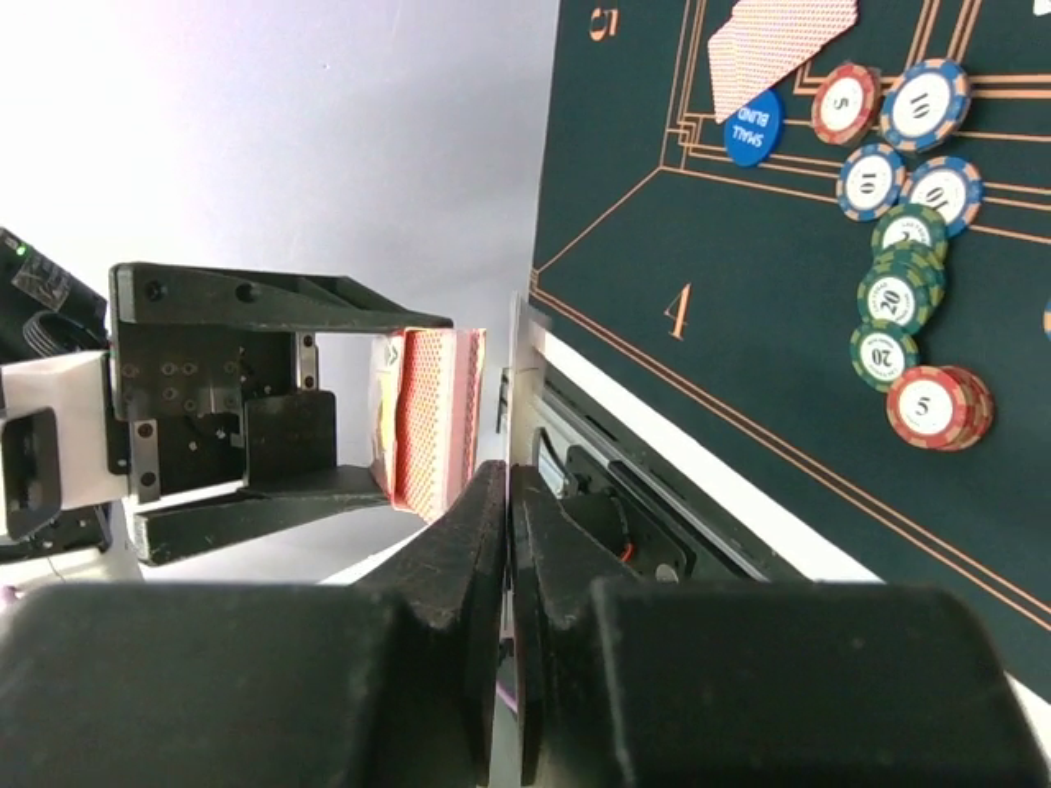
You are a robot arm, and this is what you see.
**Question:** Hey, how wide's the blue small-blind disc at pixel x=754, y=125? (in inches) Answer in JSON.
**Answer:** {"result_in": 1.7}

